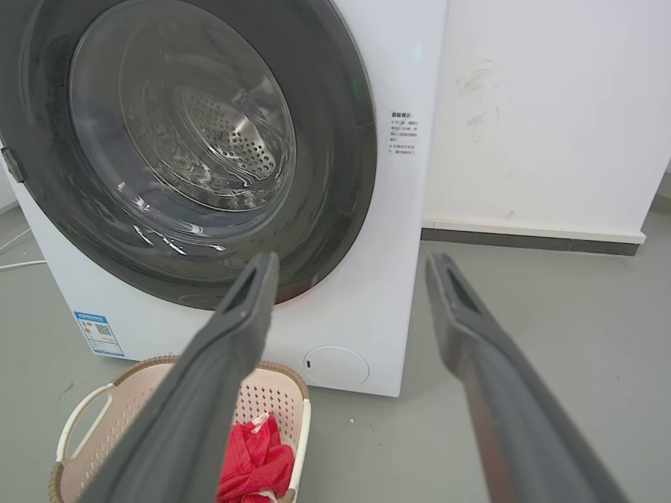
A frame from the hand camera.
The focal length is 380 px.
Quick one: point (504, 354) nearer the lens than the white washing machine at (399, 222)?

yes

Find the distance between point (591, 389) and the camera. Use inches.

about 28.2 in

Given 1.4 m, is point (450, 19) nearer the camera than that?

yes

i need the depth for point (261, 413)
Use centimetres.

about 63.6 cm

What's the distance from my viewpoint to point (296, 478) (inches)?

about 17.5 in

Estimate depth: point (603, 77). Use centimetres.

about 85.5 cm

